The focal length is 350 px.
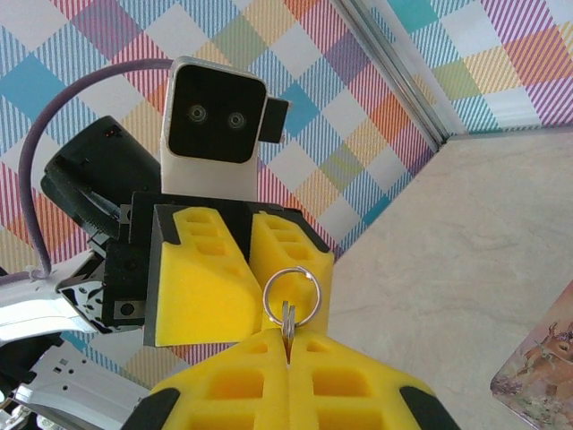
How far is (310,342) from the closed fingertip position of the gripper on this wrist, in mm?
12

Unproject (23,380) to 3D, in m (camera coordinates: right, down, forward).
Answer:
(-0.287, 0.182, 0.387)

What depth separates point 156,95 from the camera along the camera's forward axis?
0.687 m

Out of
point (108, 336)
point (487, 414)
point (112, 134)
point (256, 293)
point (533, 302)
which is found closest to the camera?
point (256, 293)

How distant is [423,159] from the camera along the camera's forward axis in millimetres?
906

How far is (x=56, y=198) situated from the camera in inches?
9.30

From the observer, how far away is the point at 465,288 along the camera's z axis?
19.66 inches

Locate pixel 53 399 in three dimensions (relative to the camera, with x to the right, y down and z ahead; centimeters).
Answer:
(-26.2, 21.0, 39.9)

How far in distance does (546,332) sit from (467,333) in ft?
0.503

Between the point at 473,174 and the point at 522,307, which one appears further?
the point at 473,174

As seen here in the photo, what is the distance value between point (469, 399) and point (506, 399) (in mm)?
120

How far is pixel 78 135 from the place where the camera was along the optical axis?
0.215 m

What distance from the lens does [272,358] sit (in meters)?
0.075

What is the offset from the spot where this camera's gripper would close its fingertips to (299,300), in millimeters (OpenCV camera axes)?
(4, -9, 16)

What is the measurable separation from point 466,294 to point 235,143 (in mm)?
449

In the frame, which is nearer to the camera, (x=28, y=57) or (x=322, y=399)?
(x=322, y=399)

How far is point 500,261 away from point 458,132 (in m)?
0.458

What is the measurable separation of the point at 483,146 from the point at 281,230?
0.713 metres

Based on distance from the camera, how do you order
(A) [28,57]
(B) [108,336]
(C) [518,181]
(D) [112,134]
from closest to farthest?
(D) [112,134]
(C) [518,181]
(A) [28,57]
(B) [108,336]

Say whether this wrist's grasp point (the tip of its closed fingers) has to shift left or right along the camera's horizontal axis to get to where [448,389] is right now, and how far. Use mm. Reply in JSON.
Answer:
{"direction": "right", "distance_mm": 195}

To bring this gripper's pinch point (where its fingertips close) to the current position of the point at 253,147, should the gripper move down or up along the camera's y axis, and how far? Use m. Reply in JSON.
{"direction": "up", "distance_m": 0.070}

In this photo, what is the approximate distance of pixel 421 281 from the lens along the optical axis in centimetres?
56.5

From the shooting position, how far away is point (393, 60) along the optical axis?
80.6cm

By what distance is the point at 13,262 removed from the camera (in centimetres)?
64.9

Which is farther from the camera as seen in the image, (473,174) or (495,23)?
(473,174)

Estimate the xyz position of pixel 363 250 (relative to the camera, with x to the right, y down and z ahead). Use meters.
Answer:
(0.170, 0.072, 0.743)

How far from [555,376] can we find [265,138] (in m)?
0.294
